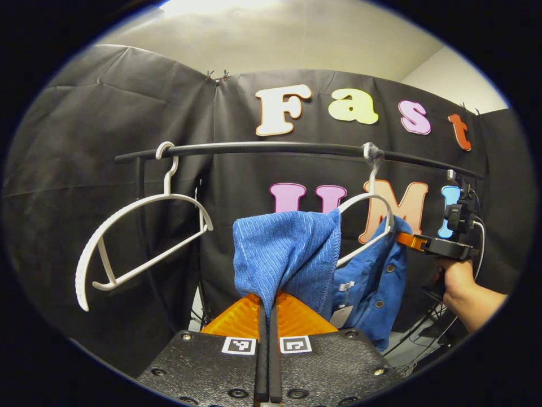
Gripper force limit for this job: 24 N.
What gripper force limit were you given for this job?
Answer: 24 N
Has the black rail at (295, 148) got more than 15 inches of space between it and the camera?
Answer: No.
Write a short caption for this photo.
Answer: Handling a blue garment on a clothes rail
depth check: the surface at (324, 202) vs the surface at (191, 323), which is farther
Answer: The surface at (191, 323).
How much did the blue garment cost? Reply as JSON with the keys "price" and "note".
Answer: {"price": null, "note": "The price can't be told from the photo."}
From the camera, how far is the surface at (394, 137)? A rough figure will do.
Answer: 25 inches.
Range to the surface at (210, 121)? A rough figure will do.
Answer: 30 inches.
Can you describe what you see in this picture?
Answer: A gripper in front of me holds part of a blue garment near a rail with two white hangers, while a hand on the right holds another gripper device, and colourful letters hang on a black backdrop.
